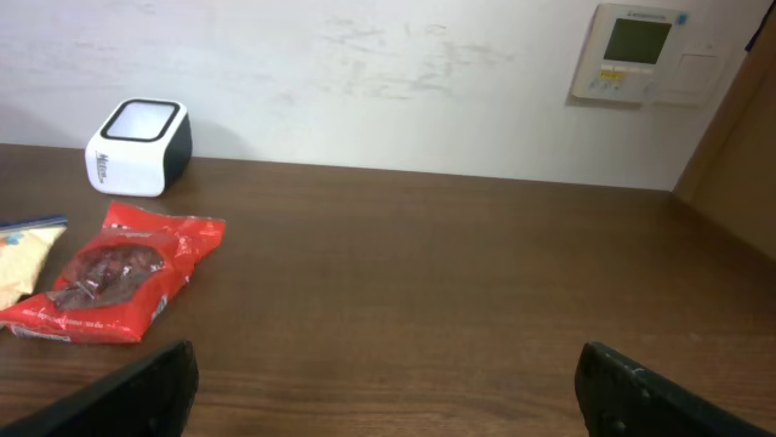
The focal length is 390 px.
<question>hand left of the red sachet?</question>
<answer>nope</answer>
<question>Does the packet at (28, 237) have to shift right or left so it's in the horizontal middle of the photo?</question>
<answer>right</answer>
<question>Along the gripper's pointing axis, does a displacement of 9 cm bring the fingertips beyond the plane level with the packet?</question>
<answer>nope</answer>
